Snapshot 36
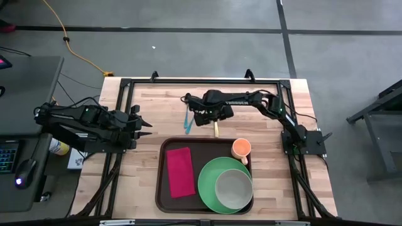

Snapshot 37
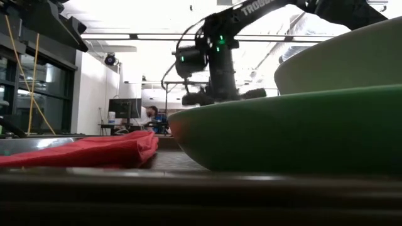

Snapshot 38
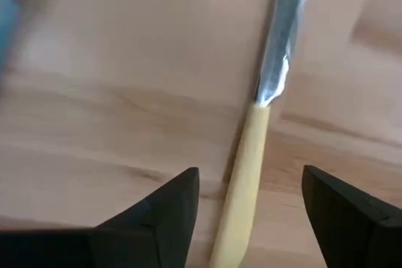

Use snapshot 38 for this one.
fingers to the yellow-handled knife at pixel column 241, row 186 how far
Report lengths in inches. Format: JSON {"result_in": 1.2}
